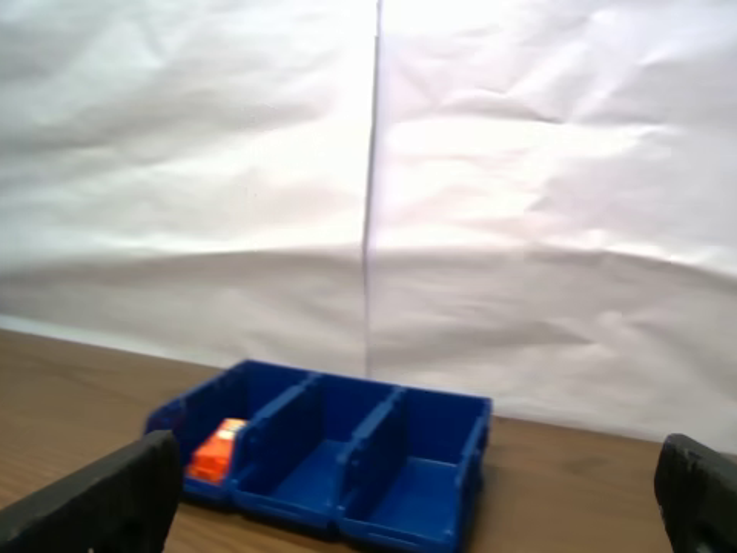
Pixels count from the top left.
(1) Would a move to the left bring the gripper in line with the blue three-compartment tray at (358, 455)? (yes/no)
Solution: yes
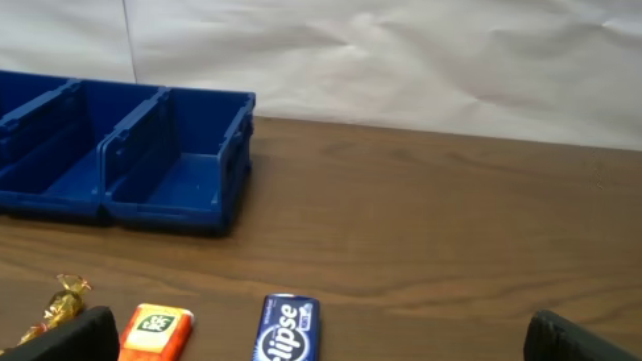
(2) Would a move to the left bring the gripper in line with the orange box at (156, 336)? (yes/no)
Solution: yes
